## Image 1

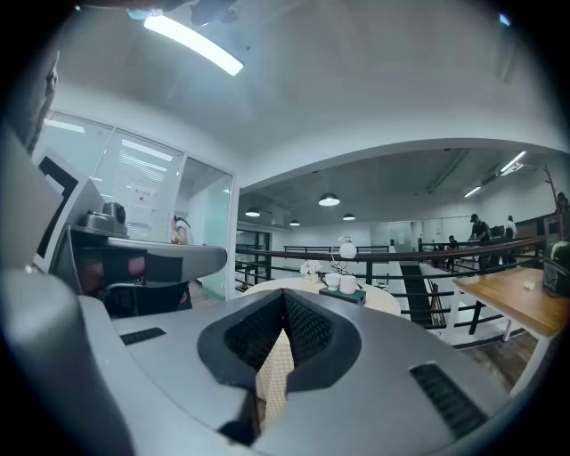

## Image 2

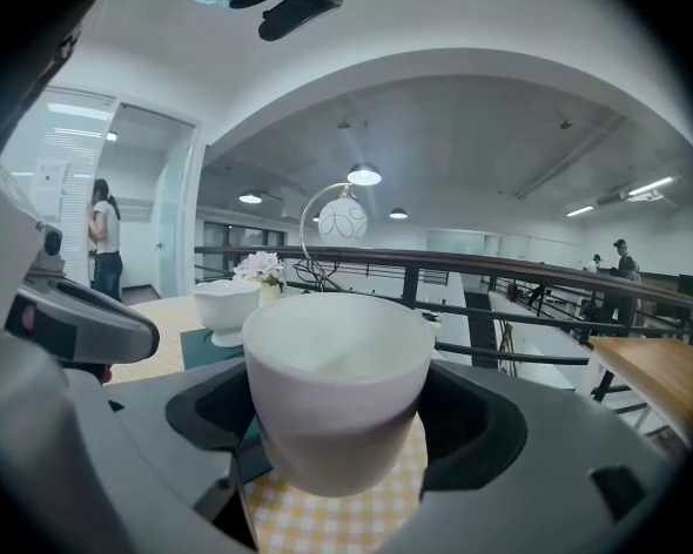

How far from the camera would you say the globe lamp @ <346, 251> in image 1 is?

approximately 0.97 m

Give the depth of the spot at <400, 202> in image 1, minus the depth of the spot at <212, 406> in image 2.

4.33 m

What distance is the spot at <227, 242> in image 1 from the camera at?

approximately 2.17 m

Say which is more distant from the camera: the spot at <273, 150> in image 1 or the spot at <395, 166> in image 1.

the spot at <395, 166> in image 1

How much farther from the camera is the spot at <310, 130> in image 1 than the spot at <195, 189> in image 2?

0.38 m

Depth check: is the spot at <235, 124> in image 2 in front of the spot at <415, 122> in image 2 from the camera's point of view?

yes

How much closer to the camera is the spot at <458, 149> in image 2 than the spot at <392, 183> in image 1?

1.01 m

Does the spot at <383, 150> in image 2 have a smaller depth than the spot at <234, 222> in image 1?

no

